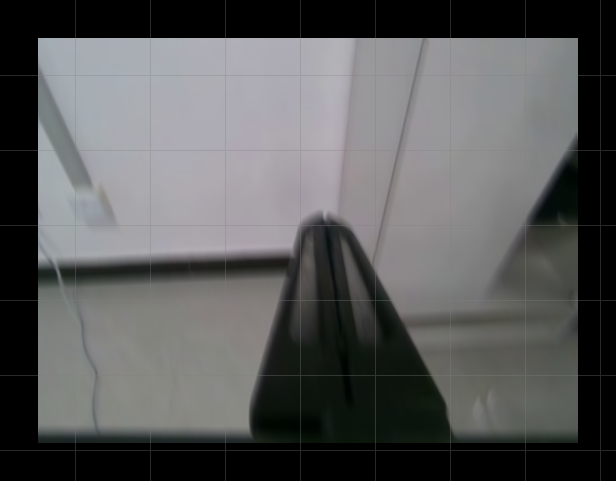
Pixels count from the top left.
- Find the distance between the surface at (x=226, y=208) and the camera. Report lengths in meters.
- 0.920 metres.
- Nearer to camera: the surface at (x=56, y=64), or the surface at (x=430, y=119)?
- The surface at (x=430, y=119) is closest.
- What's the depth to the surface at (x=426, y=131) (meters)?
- Roughly 0.514 metres.
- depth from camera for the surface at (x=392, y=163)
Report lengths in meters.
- Roughly 0.547 metres.
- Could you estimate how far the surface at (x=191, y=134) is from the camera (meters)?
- Estimated at 0.779 metres.
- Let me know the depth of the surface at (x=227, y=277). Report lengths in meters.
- It's 1.057 metres away.
